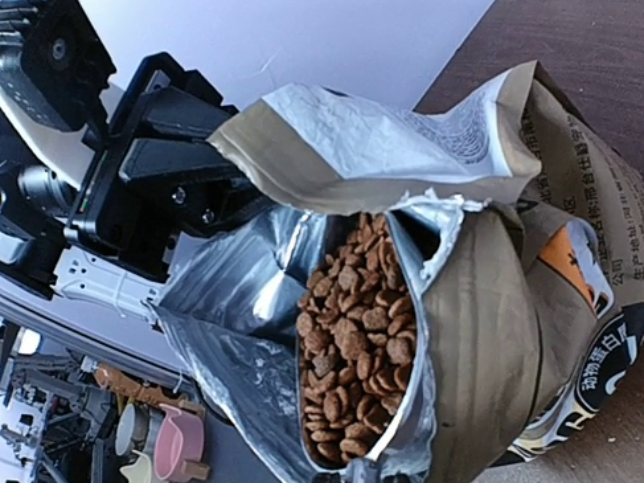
Query: At what distance from the camera does the point at <173, 270> appear? Measure in mm.
Result: Roughly 206 millimeters.
Query: Estimate the distance from the camera to the point at <528, 405>. Measure in mm.
Result: Roughly 101 millimeters.
Query: What's the distance between the point at <41, 414> and the point at <173, 270>? Measure in mm.
Result: Roughly 4206 millimeters.
Query: What is the true 3D distance from the point at <1, 434> to the point at <528, 405>? Measure in mm.
Result: Roughly 4022 millimeters.
Query: the depth at the point at <41, 414>? Measure in mm.
Result: Roughly 3272 millimeters.
Query: How far from the point at <562, 140> is the point at <273, 365>? Measure in mm.
Result: Roughly 163 millimeters.
Query: Answer this for the image: the point at <562, 140> closer to the camera than the point at <534, 340>?
Result: No.
Query: How far does the camera sit from the point at <273, 365>? Measure in mm.
Result: Roughly 184 millimeters.
